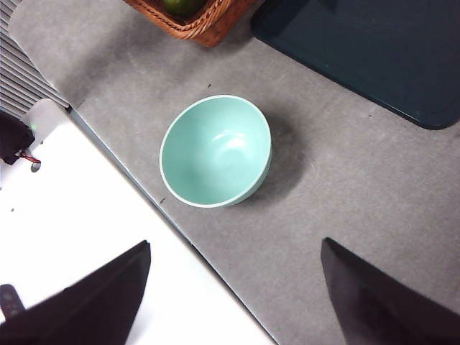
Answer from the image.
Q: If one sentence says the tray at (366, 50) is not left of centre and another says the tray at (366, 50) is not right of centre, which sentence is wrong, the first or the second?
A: the second
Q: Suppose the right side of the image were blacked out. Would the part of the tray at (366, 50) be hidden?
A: yes
